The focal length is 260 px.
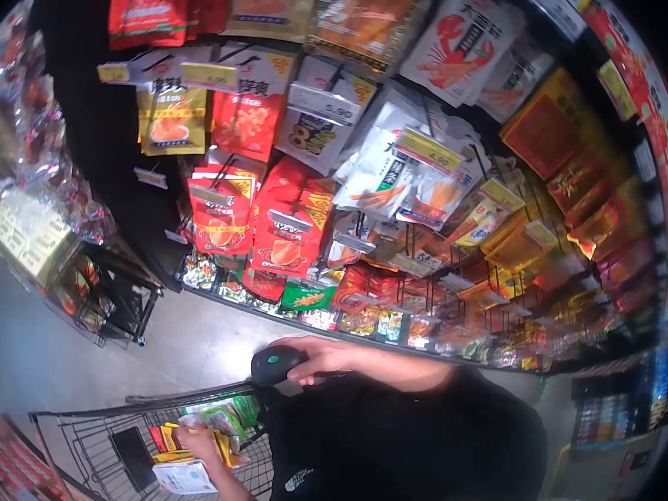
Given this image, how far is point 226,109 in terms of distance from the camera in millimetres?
453

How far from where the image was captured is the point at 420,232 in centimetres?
72.8

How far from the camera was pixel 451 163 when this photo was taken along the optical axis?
1.095 ft

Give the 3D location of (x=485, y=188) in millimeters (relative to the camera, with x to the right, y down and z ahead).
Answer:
(245, -102, 356)

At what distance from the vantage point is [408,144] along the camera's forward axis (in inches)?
13.08

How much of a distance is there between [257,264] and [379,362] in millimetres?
475

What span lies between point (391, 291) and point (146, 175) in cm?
96.3

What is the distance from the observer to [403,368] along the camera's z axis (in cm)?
39.2

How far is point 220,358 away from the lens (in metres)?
1.187

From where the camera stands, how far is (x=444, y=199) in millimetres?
582

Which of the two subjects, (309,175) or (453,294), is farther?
(453,294)

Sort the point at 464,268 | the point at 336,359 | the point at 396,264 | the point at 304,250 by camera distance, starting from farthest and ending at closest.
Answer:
the point at 464,268, the point at 304,250, the point at 396,264, the point at 336,359

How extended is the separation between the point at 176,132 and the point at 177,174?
1.354 ft

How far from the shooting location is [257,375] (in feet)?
1.252

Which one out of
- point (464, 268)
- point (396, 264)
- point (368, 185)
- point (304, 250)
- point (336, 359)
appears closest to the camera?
point (336, 359)

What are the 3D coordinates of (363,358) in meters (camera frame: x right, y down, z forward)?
(0.050, 0.177, 0.397)

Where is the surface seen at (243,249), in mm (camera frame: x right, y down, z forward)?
(-268, -4, 731)

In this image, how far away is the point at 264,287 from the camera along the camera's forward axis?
0.987 metres

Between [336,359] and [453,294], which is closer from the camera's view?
[336,359]

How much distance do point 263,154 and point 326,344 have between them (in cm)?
43.0

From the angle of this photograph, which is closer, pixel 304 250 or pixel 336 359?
pixel 336 359

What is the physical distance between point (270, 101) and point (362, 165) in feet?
0.760

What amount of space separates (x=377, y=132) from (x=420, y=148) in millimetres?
121
